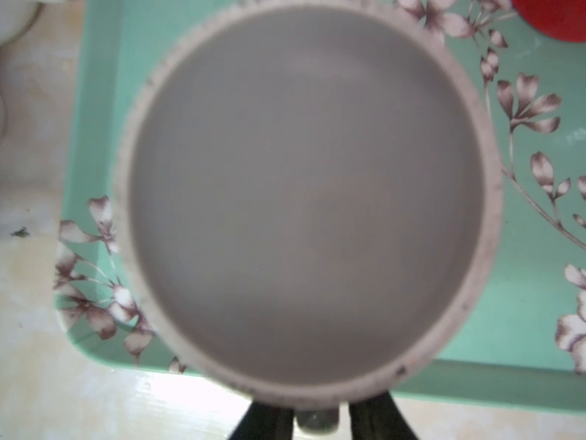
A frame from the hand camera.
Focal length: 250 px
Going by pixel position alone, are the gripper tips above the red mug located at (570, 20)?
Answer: No.
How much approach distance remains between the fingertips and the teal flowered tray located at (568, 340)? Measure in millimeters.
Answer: I'd say 38 mm.
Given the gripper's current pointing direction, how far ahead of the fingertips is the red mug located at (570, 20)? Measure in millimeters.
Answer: Roughly 116 mm.
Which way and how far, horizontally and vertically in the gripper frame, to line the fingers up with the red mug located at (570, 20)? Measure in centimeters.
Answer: The gripper should go 15.3 cm right and 11.6 cm up.
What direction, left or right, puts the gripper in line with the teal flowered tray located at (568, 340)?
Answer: That's right.
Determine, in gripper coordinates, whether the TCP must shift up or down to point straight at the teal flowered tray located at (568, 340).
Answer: It's down in the gripper's frame.
